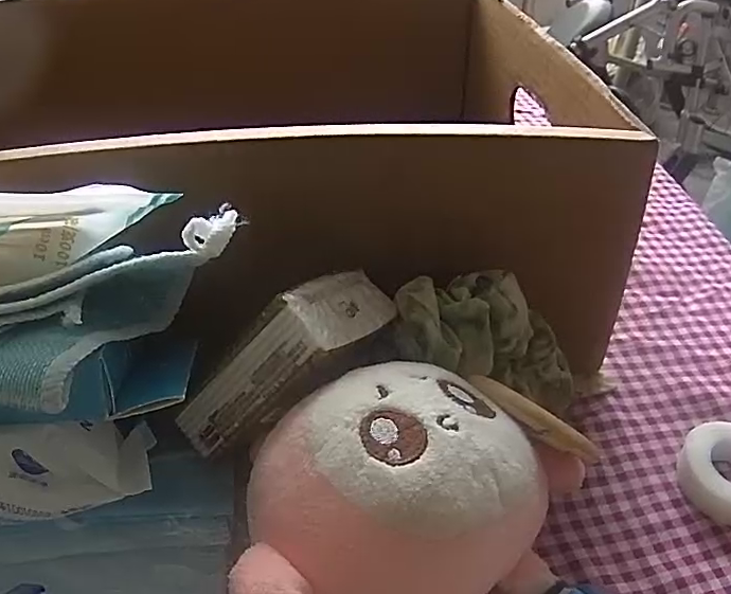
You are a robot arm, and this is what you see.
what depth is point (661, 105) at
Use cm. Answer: 166.9 centimeters
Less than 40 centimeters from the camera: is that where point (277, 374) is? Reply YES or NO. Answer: YES
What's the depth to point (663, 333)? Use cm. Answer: 38.5 centimeters
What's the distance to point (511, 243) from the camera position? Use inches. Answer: 11.9 inches
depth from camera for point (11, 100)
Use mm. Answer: 498 millimeters
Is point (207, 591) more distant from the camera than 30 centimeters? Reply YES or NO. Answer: NO
